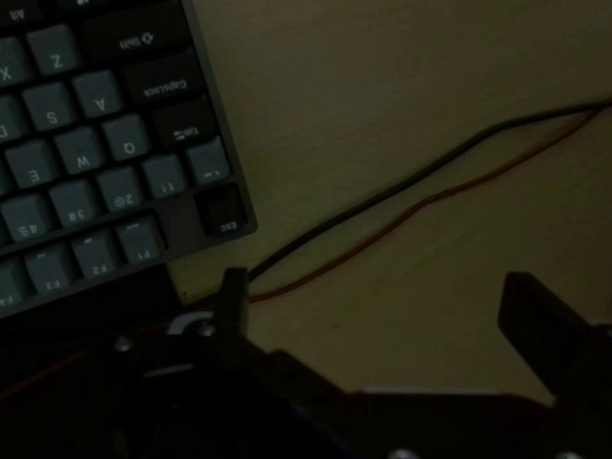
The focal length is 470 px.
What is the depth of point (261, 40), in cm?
22.2
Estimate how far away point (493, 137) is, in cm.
27.4
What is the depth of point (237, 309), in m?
0.129
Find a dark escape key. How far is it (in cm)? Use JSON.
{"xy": [222, 210], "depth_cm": 21.3}
